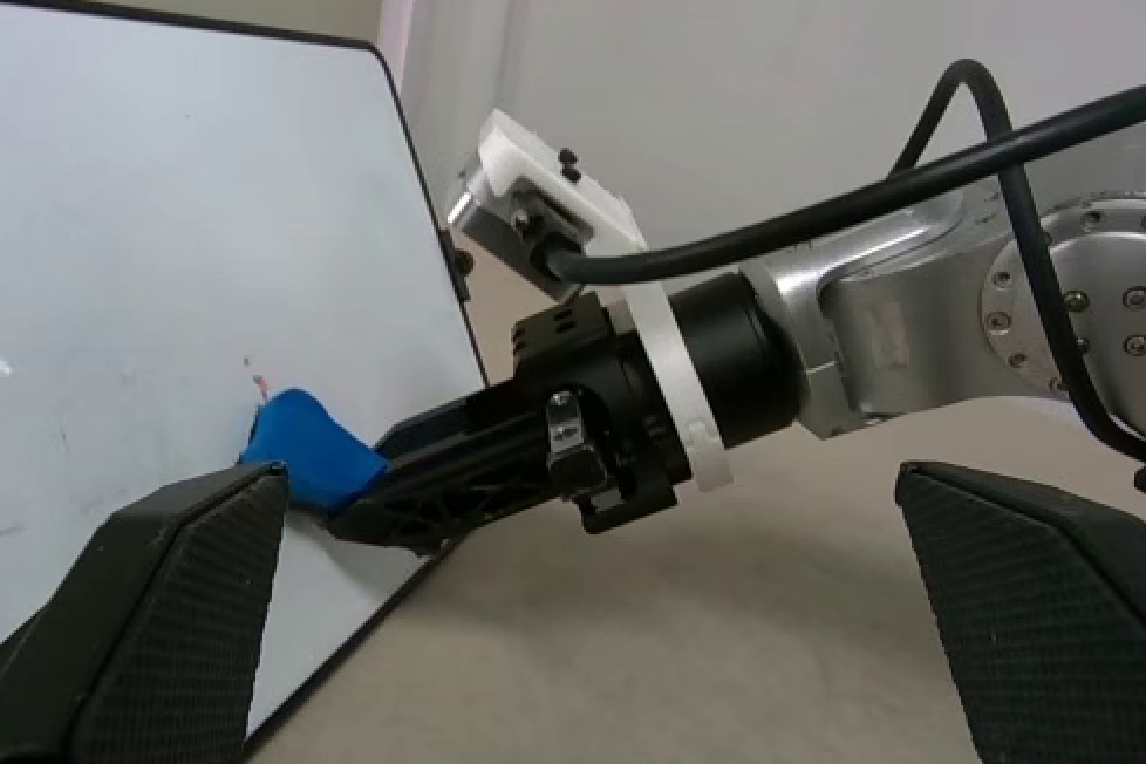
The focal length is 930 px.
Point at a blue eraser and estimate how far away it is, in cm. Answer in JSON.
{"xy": [296, 432], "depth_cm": 27.1}
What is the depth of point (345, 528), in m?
0.278
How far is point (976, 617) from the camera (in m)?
0.089
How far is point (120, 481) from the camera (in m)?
0.225
